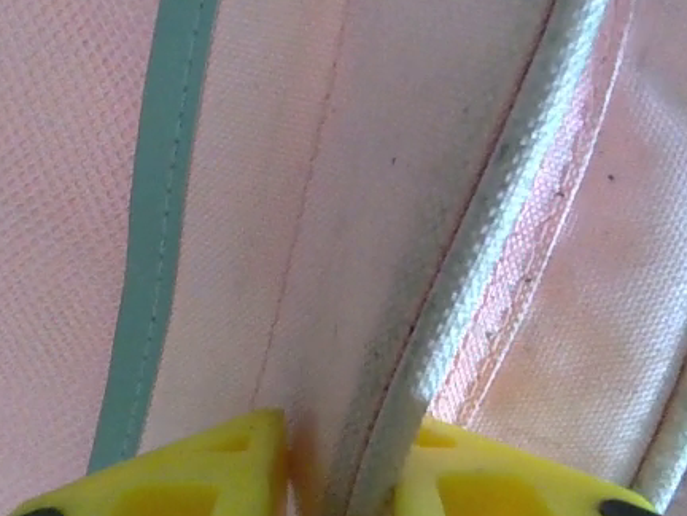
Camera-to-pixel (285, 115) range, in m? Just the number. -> 0.09
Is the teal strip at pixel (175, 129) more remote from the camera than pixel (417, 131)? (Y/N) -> Y
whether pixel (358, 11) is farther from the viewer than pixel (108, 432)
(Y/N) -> N
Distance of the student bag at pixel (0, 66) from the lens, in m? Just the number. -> 0.10
